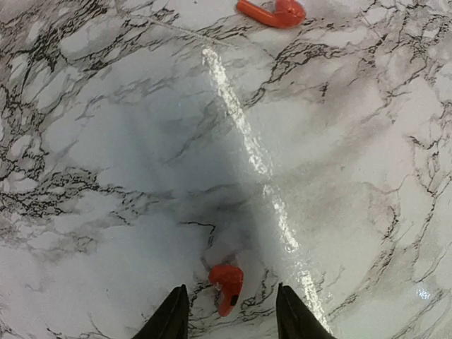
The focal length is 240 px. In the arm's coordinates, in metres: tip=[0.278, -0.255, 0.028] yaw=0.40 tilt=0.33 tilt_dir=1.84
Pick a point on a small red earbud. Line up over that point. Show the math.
Small red earbud: pixel (227, 279)
Going straight down, the gripper lands at: (231, 288)
Gap right in the image ≈ -0.002 m
Gap up in the image ≈ 0.004 m
Image right, in the arm's axes = (cos(yaw), sin(yaw)) = (cos(0.40), sin(0.40)) = (0.921, 0.389)
Image up, in the arm's axes = (-sin(yaw), cos(yaw)) = (-0.389, 0.921)
Move = gap right × image right + gap up × image up = -0.002 × (0.921, 0.389) + 0.004 × (-0.389, 0.921) = (-0.003, 0.003) m
New position = tip + move = (0.278, -0.255) + (-0.003, 0.003) = (0.275, -0.252) m
Distance to move = √((-0.003)² + 0.003²) = 0.004 m
Lined up before the move (within 0.02 m)? 0.004 < 0.02, so yes
